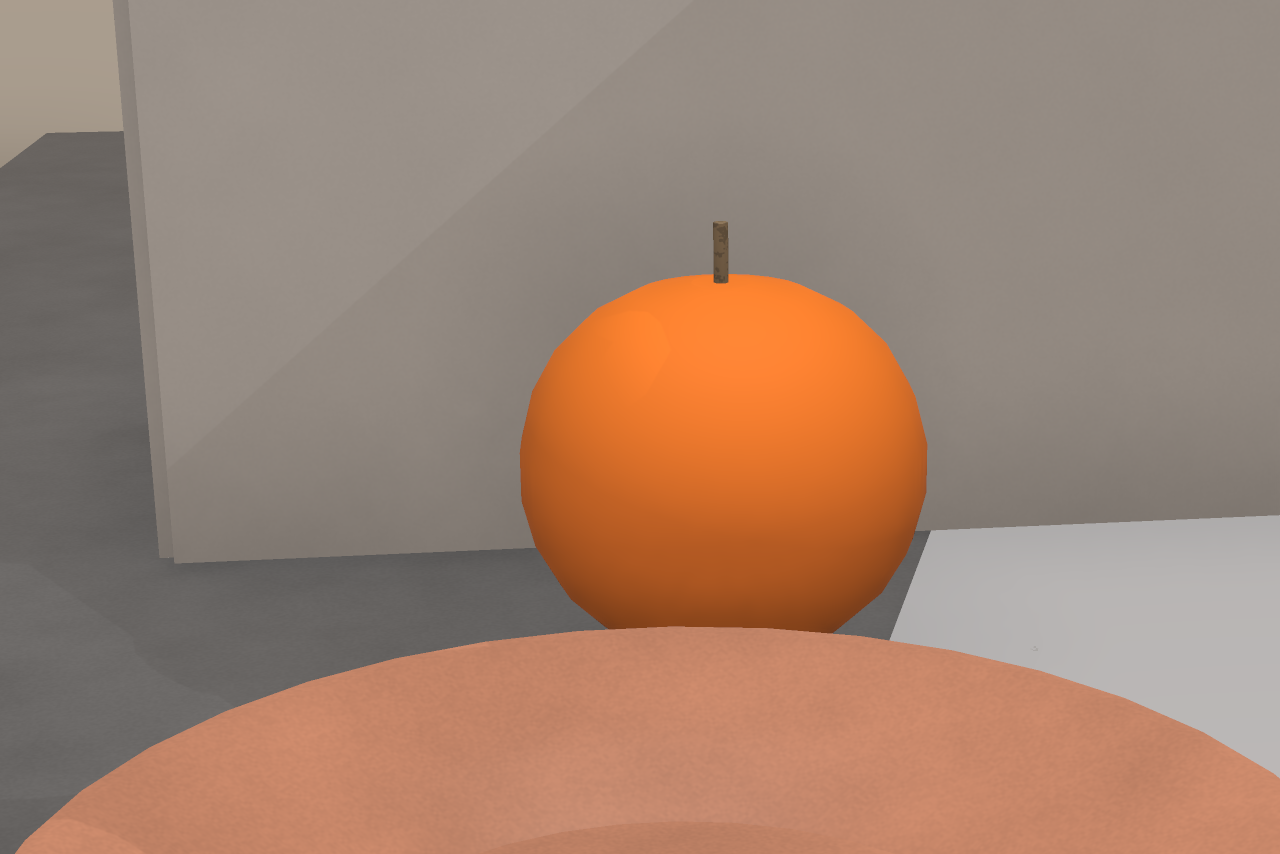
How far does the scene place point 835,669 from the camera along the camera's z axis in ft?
1.125

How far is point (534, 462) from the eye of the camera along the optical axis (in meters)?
0.376

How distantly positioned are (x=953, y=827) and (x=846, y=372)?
0.274 ft

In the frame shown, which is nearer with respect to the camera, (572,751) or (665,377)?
(572,751)

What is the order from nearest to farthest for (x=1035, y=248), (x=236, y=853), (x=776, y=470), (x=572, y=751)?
1. (x=236, y=853)
2. (x=572, y=751)
3. (x=776, y=470)
4. (x=1035, y=248)

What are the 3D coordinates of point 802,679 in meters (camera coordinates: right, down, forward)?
(0.024, 0.038, 0.342)

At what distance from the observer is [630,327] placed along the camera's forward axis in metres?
0.371

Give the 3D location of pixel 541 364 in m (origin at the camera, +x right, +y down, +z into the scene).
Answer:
(-0.019, -0.012, 0.436)

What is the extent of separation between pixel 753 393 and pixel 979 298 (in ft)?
0.316

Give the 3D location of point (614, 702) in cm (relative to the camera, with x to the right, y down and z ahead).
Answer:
(-0.4, 4.1, 34.0)

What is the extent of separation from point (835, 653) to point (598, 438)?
0.052 metres

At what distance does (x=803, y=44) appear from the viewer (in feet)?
1.386

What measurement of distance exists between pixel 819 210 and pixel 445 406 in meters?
0.081

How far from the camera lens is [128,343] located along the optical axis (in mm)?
613

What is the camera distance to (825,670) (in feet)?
1.125

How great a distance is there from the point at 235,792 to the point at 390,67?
6.22 inches

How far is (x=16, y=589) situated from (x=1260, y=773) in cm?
24.2

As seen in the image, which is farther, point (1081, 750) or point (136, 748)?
point (136, 748)

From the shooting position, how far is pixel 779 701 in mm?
339

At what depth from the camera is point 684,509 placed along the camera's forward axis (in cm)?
35.7

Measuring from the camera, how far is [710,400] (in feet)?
1.173

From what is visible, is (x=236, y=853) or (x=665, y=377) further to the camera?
(x=665, y=377)

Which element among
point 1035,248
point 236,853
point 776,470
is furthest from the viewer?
point 1035,248
